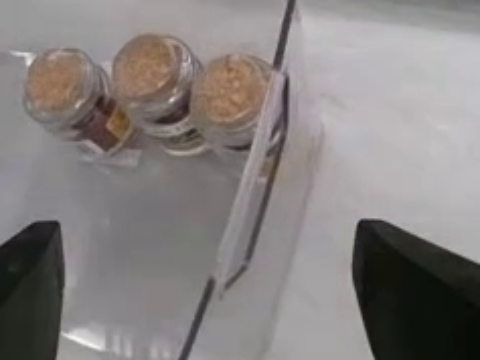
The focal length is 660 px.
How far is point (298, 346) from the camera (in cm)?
27.6
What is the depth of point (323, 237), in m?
0.290
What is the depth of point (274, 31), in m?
0.340
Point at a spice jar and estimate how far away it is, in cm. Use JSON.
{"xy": [156, 65], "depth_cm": 28.4}
